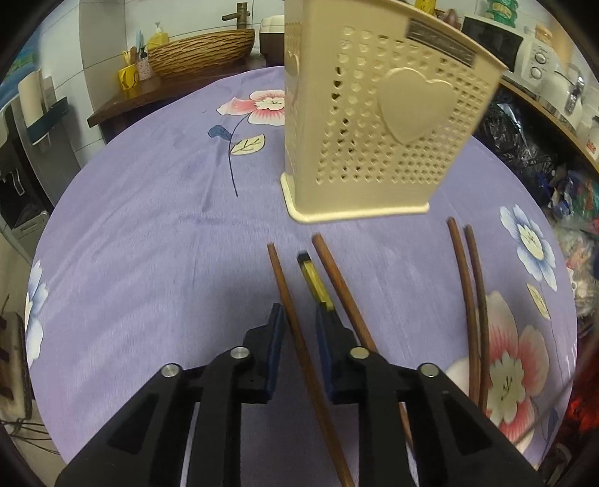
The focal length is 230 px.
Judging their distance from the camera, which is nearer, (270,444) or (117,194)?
(270,444)

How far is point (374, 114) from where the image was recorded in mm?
101

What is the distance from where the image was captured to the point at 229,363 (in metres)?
0.070

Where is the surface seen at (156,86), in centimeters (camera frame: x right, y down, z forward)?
(-44.5, -50.9, 46.5)

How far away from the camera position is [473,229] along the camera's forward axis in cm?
18.3

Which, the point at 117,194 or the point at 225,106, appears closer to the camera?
the point at 117,194

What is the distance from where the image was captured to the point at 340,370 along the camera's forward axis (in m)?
0.072

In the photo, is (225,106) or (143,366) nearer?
(143,366)

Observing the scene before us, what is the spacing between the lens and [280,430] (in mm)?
91

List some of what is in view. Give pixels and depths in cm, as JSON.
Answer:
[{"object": "round wooden chopstick", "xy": [300, 337], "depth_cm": 12.0}]

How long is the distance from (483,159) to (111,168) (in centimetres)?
56.4

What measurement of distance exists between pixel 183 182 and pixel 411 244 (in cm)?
20.1

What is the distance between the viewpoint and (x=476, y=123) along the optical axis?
107 mm

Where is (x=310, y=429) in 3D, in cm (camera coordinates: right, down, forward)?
(0.5, 9.1, 9.2)

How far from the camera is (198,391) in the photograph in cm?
6.1

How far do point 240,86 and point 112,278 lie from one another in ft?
1.273

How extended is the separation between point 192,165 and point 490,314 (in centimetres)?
29.9

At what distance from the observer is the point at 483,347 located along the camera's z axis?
4.60 inches
